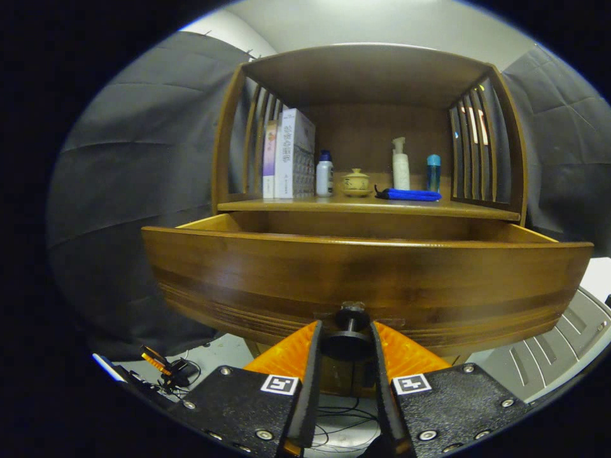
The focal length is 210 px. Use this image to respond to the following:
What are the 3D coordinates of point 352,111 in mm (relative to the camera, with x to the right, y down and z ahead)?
(129, -441, 565)

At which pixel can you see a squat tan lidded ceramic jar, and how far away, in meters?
(356,182), 0.490 meters

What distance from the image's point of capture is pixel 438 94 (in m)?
0.38

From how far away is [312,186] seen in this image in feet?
1.90

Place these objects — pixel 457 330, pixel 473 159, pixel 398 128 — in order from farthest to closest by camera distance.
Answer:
pixel 398 128 > pixel 473 159 > pixel 457 330

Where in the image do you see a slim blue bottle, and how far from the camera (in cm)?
[434,172], 44.9 cm

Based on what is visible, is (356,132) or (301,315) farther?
(356,132)

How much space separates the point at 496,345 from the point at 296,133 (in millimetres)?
557

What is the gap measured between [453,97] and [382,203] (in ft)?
1.62

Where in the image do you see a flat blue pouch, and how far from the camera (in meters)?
(409, 194), 0.418 meters

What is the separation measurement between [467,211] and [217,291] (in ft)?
1.13

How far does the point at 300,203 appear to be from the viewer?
0.31 meters

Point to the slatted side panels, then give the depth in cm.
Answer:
(473, 143), 34.3 cm

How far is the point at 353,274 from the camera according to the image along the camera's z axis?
0.14 meters

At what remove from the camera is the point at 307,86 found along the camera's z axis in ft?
1.49

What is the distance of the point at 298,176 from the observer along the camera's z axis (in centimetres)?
48.0

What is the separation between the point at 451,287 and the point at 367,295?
0.222ft

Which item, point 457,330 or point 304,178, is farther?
point 304,178

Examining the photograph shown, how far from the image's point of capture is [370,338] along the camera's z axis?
11.1cm

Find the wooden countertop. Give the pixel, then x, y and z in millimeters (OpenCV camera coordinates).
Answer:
(251, 205), at (-93, -46, 342)

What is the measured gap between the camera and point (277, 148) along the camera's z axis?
1.579 ft

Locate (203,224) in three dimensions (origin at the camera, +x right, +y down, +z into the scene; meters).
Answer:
(-0.165, -0.009, 0.306)

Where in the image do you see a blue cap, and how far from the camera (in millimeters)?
(326, 156), 495 millimeters
